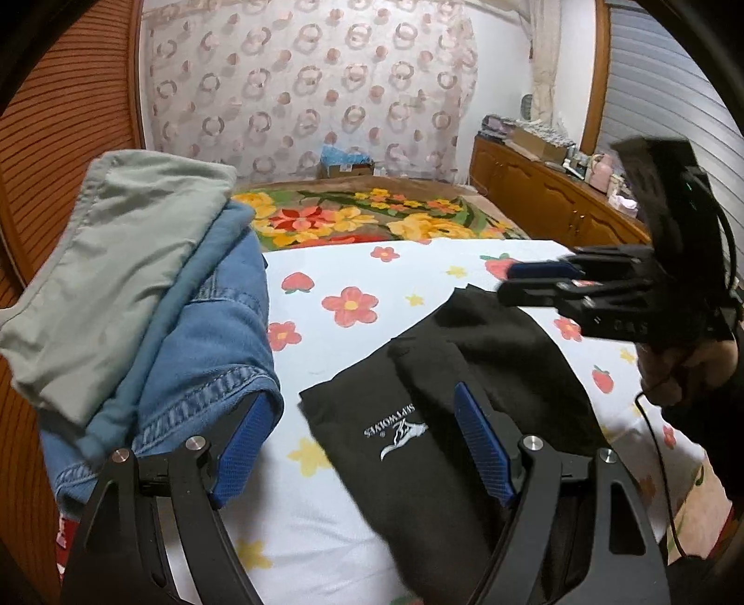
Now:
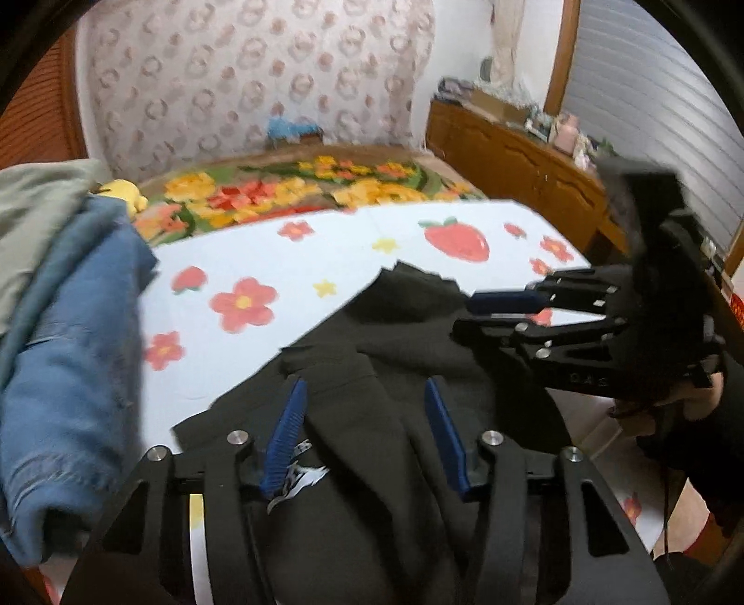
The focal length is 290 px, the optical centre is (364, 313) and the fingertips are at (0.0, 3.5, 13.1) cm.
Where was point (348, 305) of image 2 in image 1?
[436, 313]
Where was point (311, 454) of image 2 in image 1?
[415, 415]
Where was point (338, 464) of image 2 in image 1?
[437, 423]
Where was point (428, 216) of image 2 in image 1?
[487, 251]
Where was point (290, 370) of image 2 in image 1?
[400, 353]
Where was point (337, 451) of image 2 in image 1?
[441, 411]
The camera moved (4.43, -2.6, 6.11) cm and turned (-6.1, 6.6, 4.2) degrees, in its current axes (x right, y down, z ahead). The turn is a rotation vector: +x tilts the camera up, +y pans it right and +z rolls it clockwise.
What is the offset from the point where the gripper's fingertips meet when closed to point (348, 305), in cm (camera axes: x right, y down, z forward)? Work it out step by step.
In image 1: (436, 313)
Lens distortion: small
Corrected for the turn = (436, 313) rotated by (6.1, -6.6, -4.2) degrees = (400, 278)
Parallax in x = 400 − 348 = 52 px
Pixels from centre = 400 − 364 = 36 px
Depth = (focal length × move right − pixels from centre × move ahead) ÷ parallax = (290 × 4.43 − 36 × 6.11) ÷ 52 = (1284.7 − 219.96) ÷ 52 = 1064.74 ÷ 52 = 20.5 cm
Right of the camera = (x − centre x) × depth ÷ focal length = (348 − 364) × 20.5 ÷ 290 = -1.1 cm
Down from the camera = (y − centre y) × depth ÷ focal length = (305 − 313) × 20.5 ÷ 290 = -0.6 cm
Offset = (right, down, depth) − fingertips = (-1.1, -0.6, 20.5) − (0.0, 3.5, 13.1) = (-1.1, -4.1, 7.4) cm
Would the fingertips close on that exact spot? no
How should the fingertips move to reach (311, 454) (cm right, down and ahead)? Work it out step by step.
In image 1: (415, 415)
Lens distortion: too large to triangulate
Depth ≈ 13.3 cm
Right of the camera ≈ -2.7 cm
Down from the camera ≈ 7.2 cm
Offset = (right, down, depth) − fingertips = (-2.7, 7.2, 13.3) − (0.0, 3.5, 13.1) = (-2.7, 3.7, 0.2) cm
Would the fingertips close on that exact spot? no
